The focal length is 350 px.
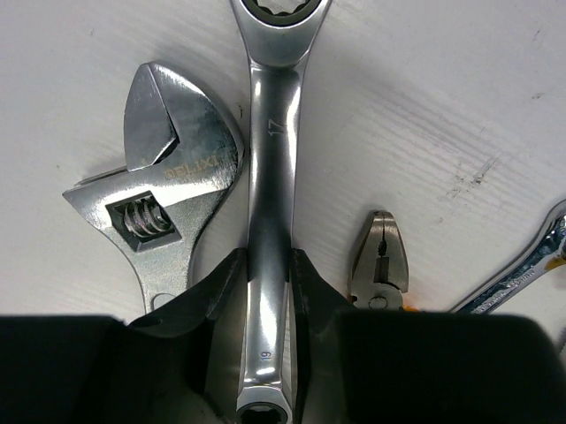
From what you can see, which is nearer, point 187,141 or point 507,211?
point 187,141

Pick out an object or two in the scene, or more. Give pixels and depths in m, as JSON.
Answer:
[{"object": "silver wrench", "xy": [271, 176], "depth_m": 0.126}, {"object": "tabletop", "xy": [424, 106], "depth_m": 0.122}]

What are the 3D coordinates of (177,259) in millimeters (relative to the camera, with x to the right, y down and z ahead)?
(-41, 17, 140)

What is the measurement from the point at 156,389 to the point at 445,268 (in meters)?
0.141

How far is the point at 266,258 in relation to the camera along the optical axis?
0.448 ft

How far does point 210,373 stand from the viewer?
65mm

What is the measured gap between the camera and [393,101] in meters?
0.121

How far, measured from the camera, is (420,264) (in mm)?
154

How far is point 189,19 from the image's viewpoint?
10.9 cm

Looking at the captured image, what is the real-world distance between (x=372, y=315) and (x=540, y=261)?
0.157 metres

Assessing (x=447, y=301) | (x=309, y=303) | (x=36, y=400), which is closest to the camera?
(x=36, y=400)

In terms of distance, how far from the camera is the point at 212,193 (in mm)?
125

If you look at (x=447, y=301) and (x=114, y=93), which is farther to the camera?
(x=447, y=301)

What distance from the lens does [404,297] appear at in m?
0.162

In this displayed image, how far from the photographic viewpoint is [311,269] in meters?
0.116

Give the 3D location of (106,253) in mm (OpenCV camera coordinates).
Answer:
(-74, 16, 147)

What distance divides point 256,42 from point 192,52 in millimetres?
22

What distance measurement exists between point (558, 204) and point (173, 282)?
163 millimetres
